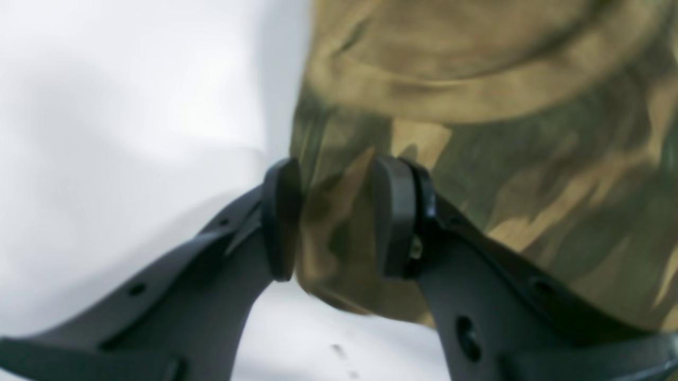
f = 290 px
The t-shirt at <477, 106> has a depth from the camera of 13.3 cm.
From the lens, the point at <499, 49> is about 13.3 cm away.
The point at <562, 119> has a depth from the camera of 13.4 cm.
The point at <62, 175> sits 15.6 cm from the camera.
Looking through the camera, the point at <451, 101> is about 13.3 cm away.
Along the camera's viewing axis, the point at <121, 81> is 15.0 cm out.
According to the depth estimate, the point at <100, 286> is 16.0 cm from the camera.
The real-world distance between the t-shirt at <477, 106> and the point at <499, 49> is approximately 2.9 cm.
